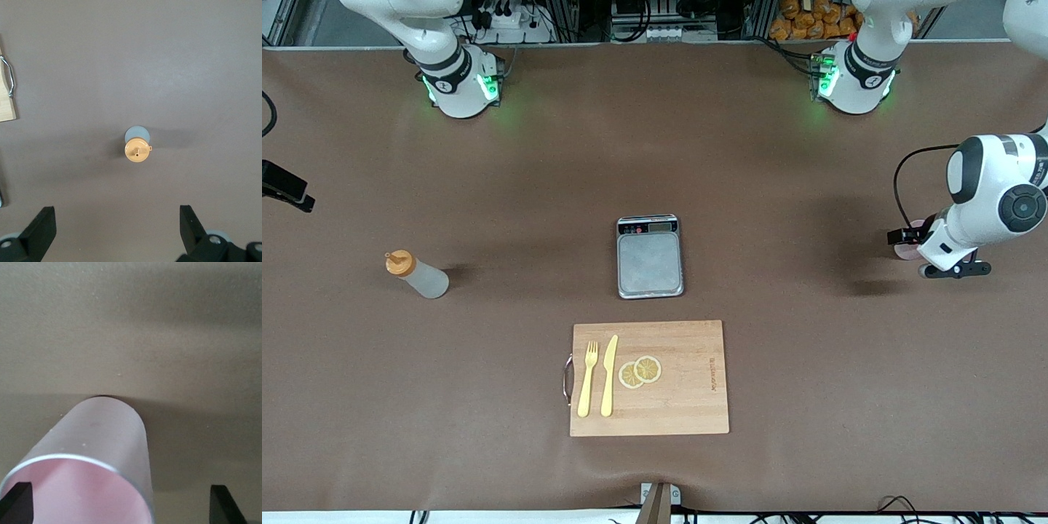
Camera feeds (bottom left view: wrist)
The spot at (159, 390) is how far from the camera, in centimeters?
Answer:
The spot at (159, 390) sits about 20.0 centimeters away.
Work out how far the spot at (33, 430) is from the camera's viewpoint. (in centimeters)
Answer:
About 22.5 centimeters.
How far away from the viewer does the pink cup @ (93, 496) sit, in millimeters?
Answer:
195 millimeters.
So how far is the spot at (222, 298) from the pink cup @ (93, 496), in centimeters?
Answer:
I get 14.6 centimeters.
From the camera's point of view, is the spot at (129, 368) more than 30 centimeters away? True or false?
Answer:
False.
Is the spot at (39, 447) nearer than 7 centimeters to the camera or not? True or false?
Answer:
False.
